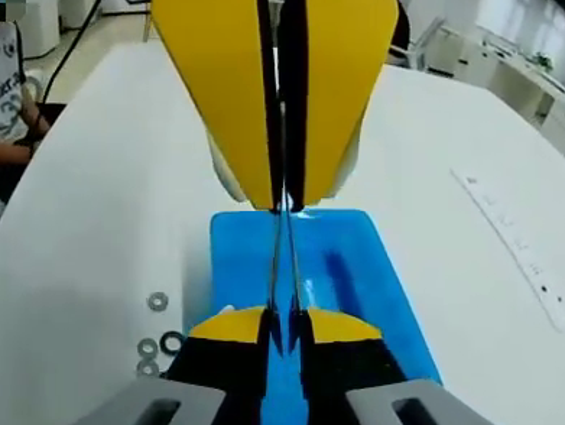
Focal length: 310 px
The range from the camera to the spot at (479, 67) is 238.9 cm.
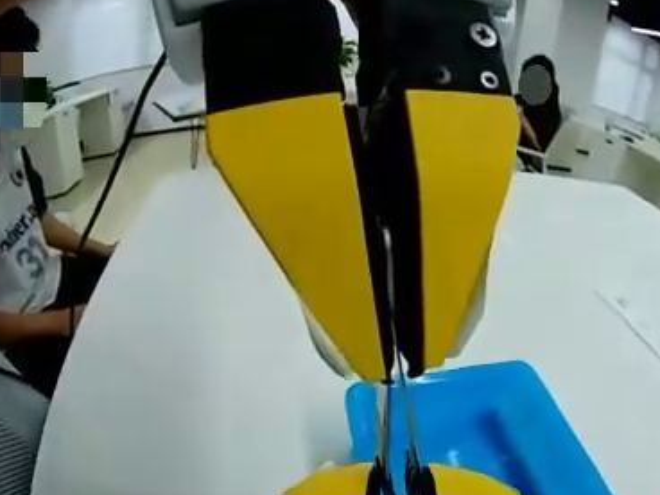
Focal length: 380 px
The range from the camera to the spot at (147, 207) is 52.9 cm.
